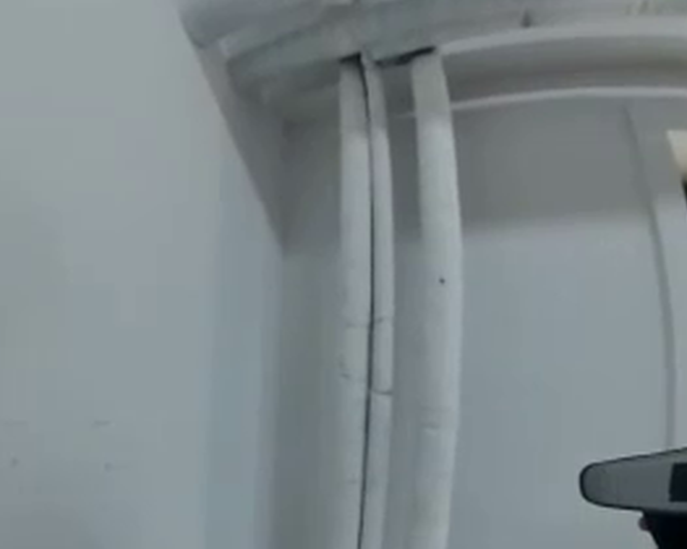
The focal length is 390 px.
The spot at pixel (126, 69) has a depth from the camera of 74.2 centimeters.
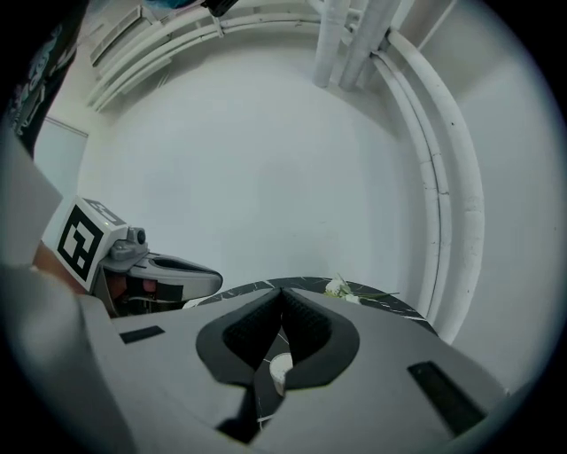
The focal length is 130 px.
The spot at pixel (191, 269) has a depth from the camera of 15.8 centimeters.
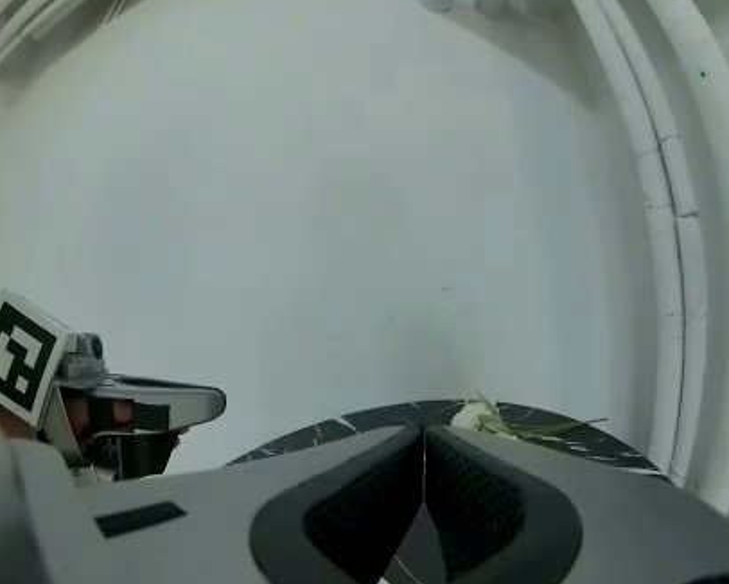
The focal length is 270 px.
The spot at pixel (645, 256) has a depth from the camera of 50.0 centimeters.
